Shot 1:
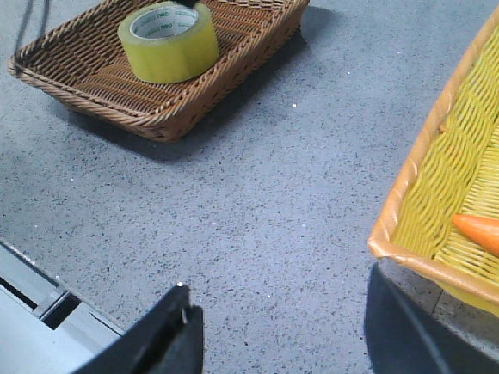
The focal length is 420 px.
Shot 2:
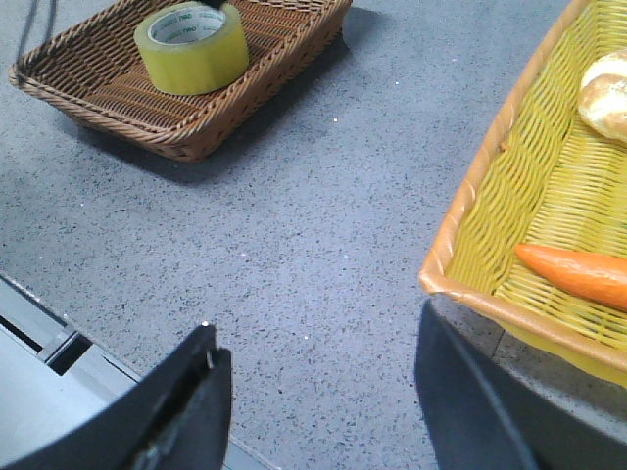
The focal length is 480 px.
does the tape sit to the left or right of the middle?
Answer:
left
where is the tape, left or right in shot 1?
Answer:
left
